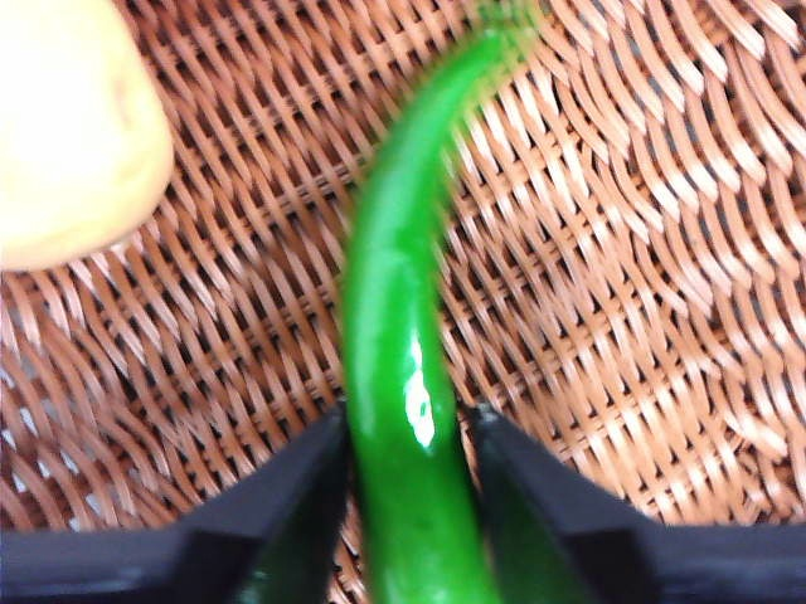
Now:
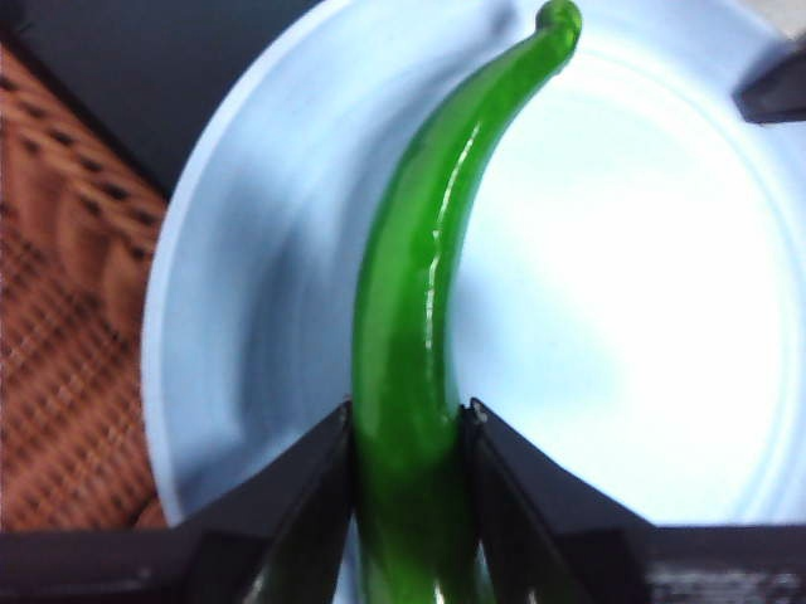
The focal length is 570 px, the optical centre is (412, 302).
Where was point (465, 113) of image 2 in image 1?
moved
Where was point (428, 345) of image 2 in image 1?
moved
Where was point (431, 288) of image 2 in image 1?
moved
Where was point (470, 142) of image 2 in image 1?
moved
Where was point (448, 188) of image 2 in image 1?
moved
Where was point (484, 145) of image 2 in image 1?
moved
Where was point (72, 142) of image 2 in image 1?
out of view
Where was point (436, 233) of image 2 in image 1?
moved
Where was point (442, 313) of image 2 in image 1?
moved
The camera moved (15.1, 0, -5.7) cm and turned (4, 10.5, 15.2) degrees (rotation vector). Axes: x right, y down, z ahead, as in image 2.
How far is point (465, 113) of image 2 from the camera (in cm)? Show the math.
Match in image 1: it moved, so can't triangulate
Depth by eye ≈ 12.0 cm
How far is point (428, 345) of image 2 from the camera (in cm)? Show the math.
Match in image 1: it moved, so can't triangulate
Depth by eye ≈ 10.5 cm
